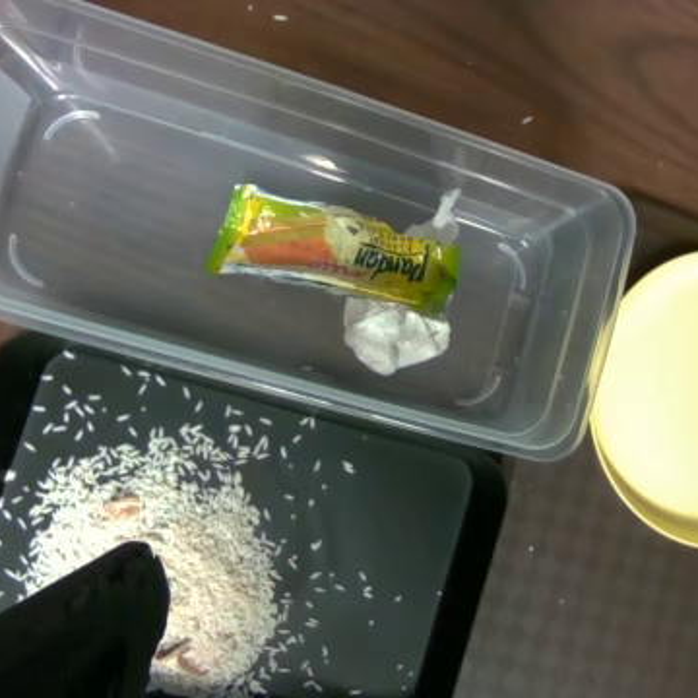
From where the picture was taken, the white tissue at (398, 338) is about 343 mm away.
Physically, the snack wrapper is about 134 mm in length.
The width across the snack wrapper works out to 44 mm.
